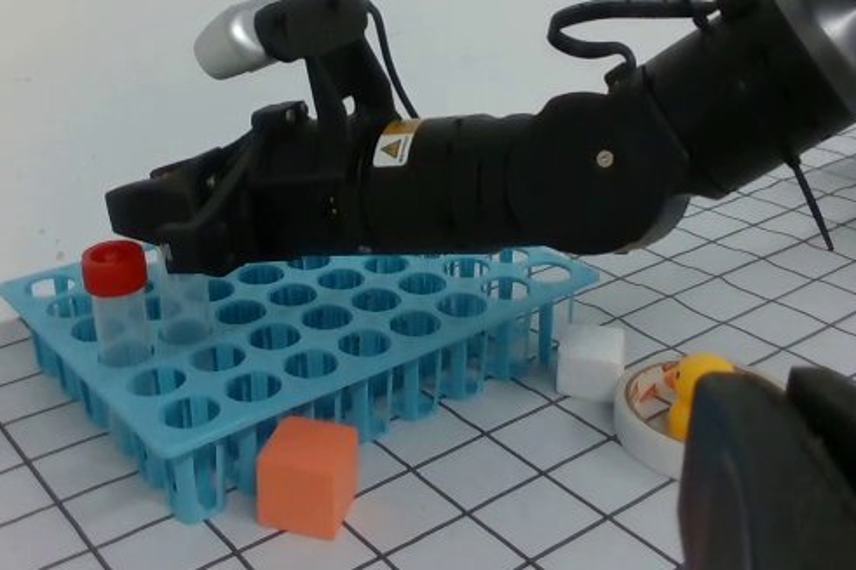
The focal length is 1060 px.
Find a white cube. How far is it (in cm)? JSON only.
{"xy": [590, 361], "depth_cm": 58.6}
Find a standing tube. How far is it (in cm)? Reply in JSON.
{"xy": [115, 295], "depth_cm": 49.7}
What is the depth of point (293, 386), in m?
0.494
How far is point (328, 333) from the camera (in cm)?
54.1
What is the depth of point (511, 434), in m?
0.558
